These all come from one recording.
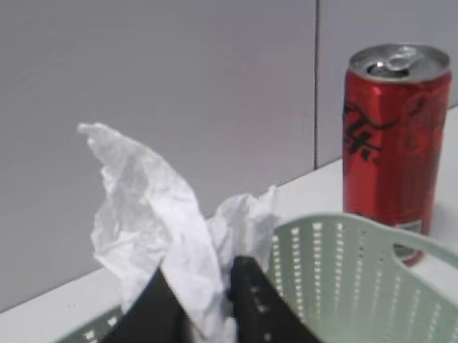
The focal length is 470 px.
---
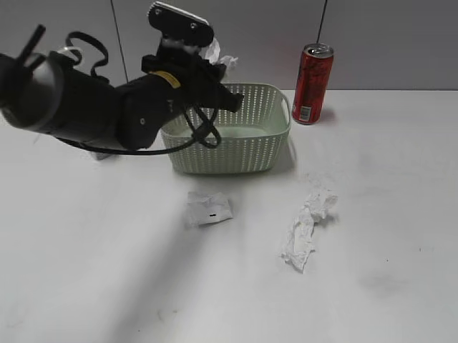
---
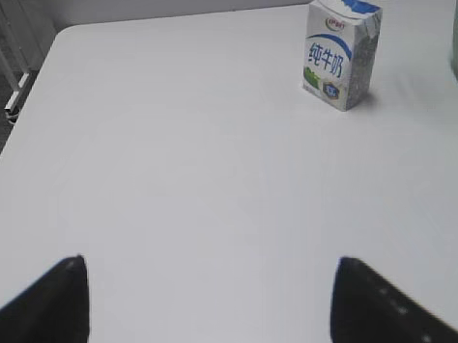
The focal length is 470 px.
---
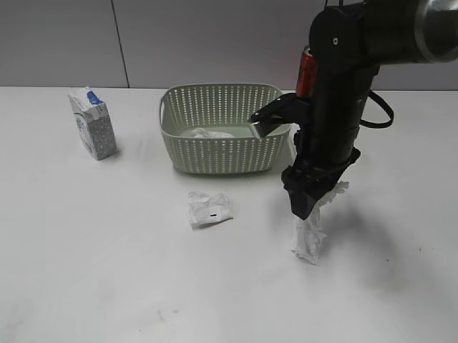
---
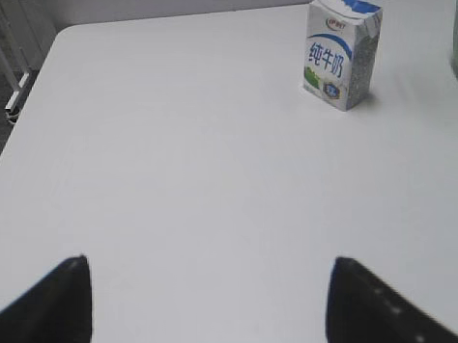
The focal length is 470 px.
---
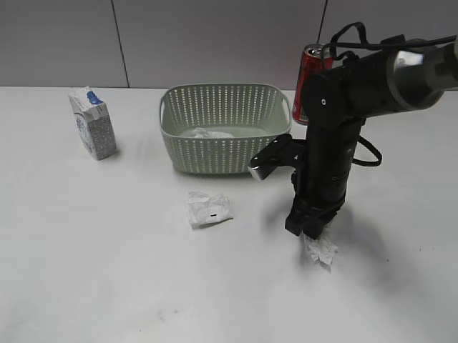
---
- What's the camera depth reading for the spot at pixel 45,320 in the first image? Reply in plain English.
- The spot at pixel 45,320 in the first image is at a depth of 40.0 cm.
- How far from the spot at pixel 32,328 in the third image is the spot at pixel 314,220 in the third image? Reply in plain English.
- The distance separating the spot at pixel 314,220 in the third image and the spot at pixel 32,328 in the third image is roughly 34.4 cm.
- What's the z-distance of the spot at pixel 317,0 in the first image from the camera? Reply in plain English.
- Relative to the camera, the spot at pixel 317,0 in the first image sits at a depth of 46.7 cm.
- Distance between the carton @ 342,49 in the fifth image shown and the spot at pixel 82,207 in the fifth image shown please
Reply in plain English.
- The segment joining the carton @ 342,49 in the fifth image shown and the spot at pixel 82,207 in the fifth image shown has a length of 28.4 cm.
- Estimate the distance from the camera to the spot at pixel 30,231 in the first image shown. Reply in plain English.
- The camera is separated from the spot at pixel 30,231 in the first image shown by 40.2 cm.
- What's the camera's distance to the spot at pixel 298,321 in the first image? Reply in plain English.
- The distance from the camera to the spot at pixel 298,321 in the first image is 8.8 cm.
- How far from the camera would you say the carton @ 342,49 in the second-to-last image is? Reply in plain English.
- From the look of it, the carton @ 342,49 in the second-to-last image is 45.0 cm from the camera.
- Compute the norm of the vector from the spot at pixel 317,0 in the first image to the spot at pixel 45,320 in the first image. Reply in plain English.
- The real-world distance between the spot at pixel 317,0 in the first image and the spot at pixel 45,320 in the first image is approximately 38.5 cm.
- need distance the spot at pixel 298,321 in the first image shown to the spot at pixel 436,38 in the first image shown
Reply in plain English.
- The real-world distance between the spot at pixel 298,321 in the first image shown and the spot at pixel 436,38 in the first image shown is approximately 58.5 cm.
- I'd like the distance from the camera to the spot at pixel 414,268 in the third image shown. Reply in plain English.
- The estimated depth of the spot at pixel 414,268 in the third image shown from the camera is 37.5 cm.
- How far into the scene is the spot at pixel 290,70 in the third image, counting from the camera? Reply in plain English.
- The camera's distance to the spot at pixel 290,70 in the third image comes out to 55.4 cm.
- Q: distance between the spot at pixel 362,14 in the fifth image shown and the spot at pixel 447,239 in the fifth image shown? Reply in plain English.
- Going straight from the spot at pixel 362,14 in the fifth image shown to the spot at pixel 447,239 in the fifth image shown covers 20.2 cm.
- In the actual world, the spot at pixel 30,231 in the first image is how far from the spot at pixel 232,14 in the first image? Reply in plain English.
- The straight-line distance between the spot at pixel 30,231 in the first image and the spot at pixel 232,14 in the first image is 26.0 cm.
